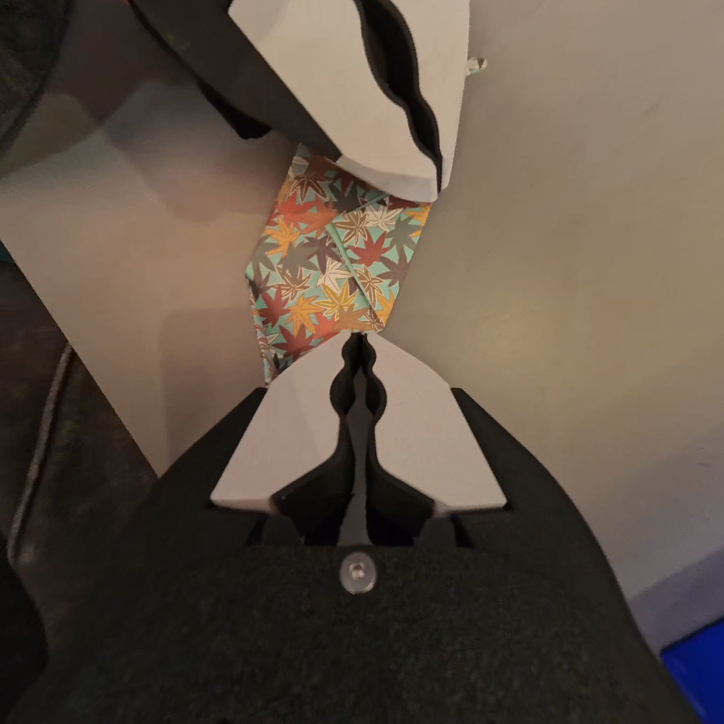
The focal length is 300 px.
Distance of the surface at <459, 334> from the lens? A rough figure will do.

0.15 m.

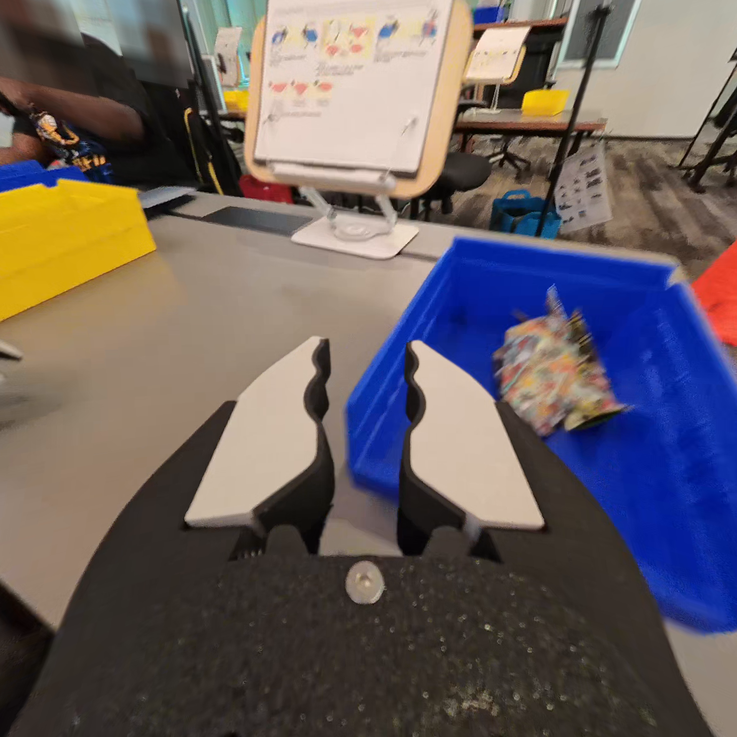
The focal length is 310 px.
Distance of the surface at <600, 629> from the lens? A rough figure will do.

0.05 m.

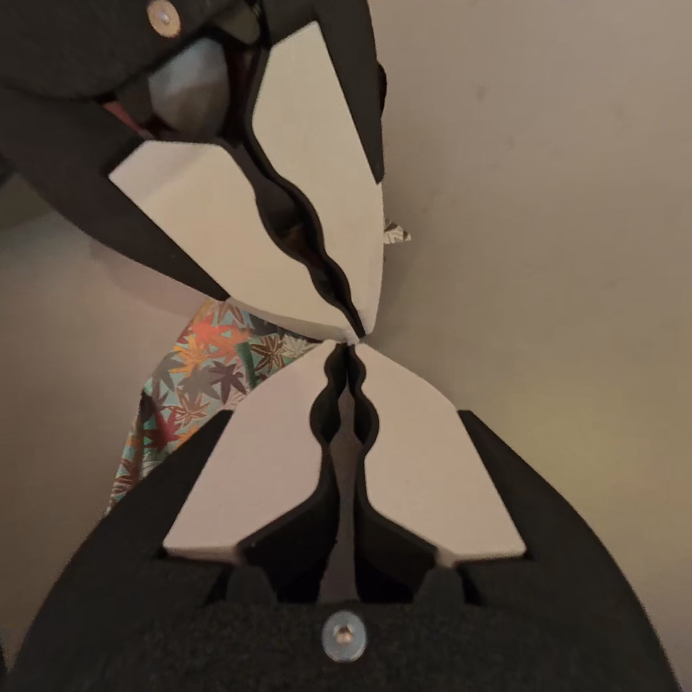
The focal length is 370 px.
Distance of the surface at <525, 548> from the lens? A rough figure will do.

0.06 m.

